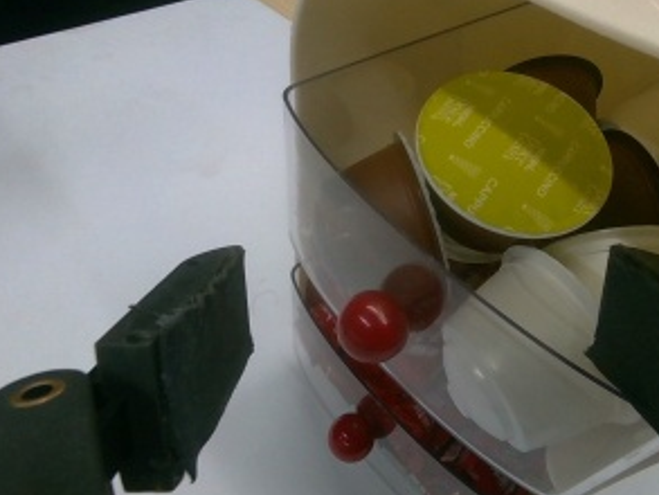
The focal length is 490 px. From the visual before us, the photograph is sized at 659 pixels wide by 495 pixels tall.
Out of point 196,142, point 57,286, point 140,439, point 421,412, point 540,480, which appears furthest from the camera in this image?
point 196,142

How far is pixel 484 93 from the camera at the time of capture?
137mm

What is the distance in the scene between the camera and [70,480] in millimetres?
51

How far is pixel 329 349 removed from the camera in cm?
18.2

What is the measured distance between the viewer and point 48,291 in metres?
0.281

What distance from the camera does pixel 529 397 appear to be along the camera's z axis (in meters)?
0.115

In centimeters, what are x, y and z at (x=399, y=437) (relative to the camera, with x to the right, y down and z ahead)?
(2.5, 6.7, 17.2)

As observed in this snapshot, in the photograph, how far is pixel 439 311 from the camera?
123 mm

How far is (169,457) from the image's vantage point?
0.071 m

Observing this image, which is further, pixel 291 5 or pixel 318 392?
pixel 291 5

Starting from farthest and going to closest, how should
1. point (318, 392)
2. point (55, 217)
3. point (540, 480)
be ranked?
point (55, 217) → point (318, 392) → point (540, 480)

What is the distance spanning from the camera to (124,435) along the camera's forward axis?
0.226 ft

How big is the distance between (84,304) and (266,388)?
11.0 centimetres

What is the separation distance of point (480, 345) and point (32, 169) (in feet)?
1.080

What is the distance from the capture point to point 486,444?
12.9 centimetres

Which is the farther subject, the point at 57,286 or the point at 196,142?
the point at 196,142

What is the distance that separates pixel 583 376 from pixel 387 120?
10.2cm

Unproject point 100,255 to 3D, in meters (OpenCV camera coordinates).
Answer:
(-0.132, 0.004, 0.298)

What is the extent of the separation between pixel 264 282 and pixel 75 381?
224 mm

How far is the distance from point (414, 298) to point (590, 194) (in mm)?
56

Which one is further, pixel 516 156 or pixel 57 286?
pixel 57 286

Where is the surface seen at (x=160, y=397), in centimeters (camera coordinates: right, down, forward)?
(-2.2, 2.0, 6.8)

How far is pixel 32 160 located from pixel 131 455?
1.095 feet
